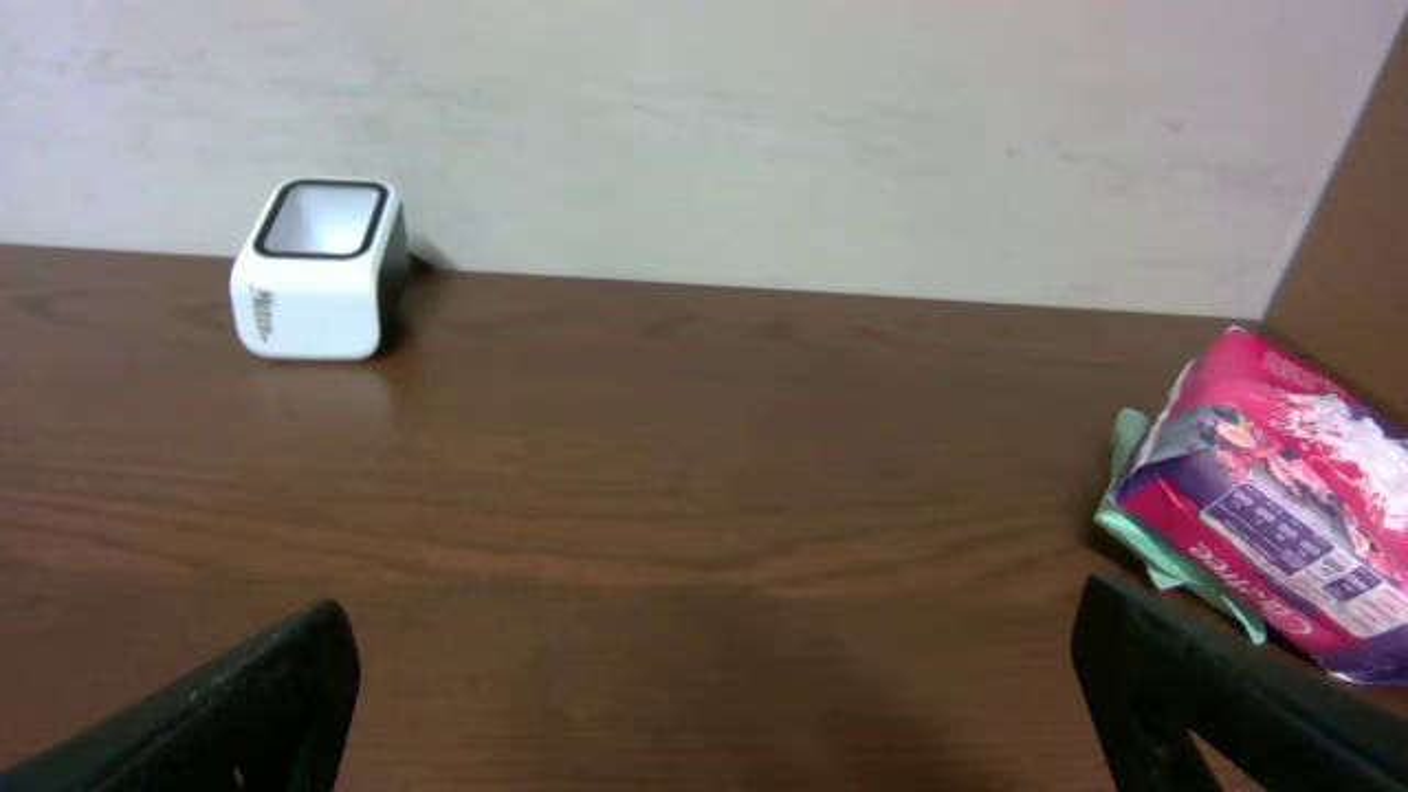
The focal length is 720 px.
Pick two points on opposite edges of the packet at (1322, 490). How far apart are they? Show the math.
True size ≈ 10.2 cm
Edge pixels: (1240, 601), (1379, 414)
Apparent size = √((1379 - 1240)² + (601 - 414)²) = 233 px
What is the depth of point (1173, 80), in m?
0.531
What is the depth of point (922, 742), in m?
0.265
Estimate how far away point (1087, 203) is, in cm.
57.8
